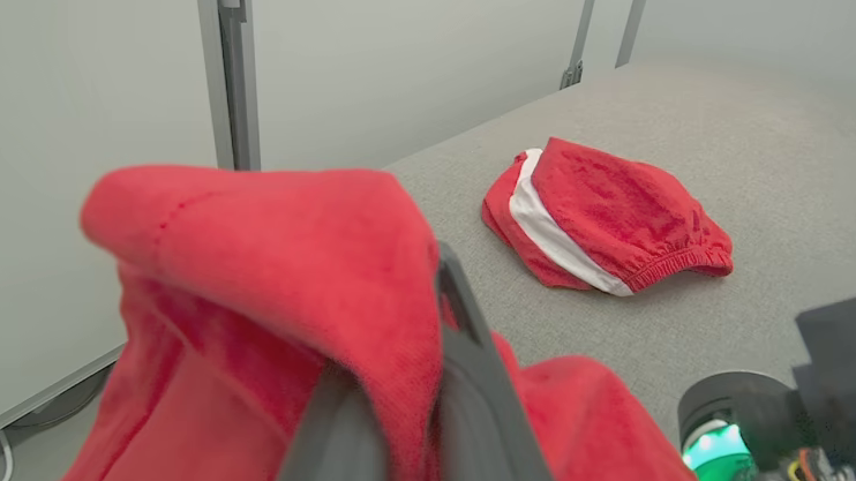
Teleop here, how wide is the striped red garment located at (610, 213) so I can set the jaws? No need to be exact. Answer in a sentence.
To fit around the striped red garment located at (610, 213), the fingers should spread 11 centimeters.

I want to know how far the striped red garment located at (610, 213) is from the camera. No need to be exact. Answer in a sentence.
From the look of it, the striped red garment located at (610, 213) is 47 centimeters from the camera.

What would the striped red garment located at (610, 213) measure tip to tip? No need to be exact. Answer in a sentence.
Measured along its longest side, the striped red garment located at (610, 213) is about 23 centimeters.

